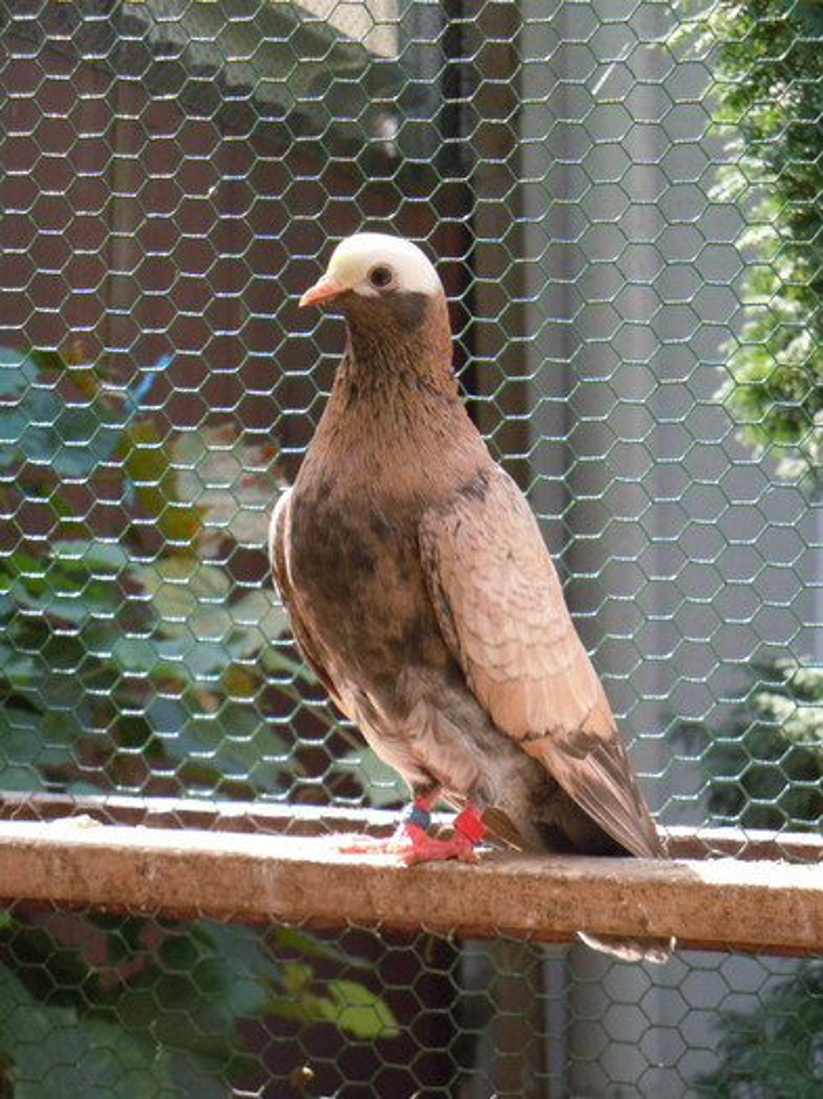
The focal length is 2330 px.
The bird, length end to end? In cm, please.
Around 32.0 cm long.
